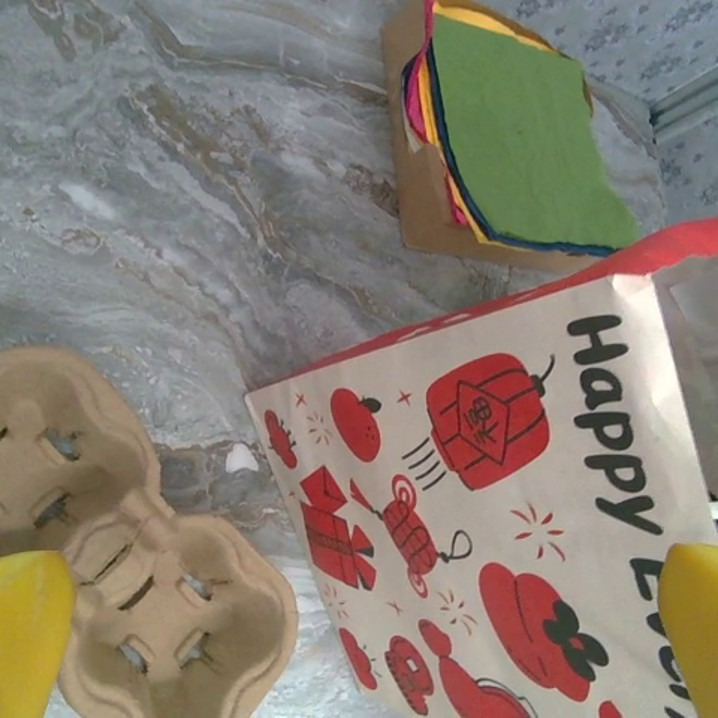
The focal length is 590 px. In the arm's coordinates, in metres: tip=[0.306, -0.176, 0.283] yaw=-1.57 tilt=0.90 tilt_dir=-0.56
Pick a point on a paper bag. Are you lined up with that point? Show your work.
Paper bag: pixel (488, 470)
Spot straight below the gripper: (100, 545)
Gap right in the picture ~ 0.112 m
Gap up in the picture ~ 0.030 m
Picture right, in the arm's axes = (cos(yaw), sin(yaw)) = (cos(-1.57), sin(-1.57)) = (0.001, -1.000)
Picture up, in the arm's axes = (-sin(yaw), cos(yaw)) = (1.000, 0.001)
Move = gap right * picture right + gap up * picture up = 0.112 * (0.001, -1.000) + 0.030 * (1.000, 0.001) = (0.030, -0.112) m
New position = tip + move = (0.306, -0.176) + (0.030, -0.112) = (0.336, -0.288) m
Distance to move = sqrt(0.030**2 + (-0.112)**2) = 0.116 m
Lined up (within 0.02 m)? 0.116 >= 0.02, so no
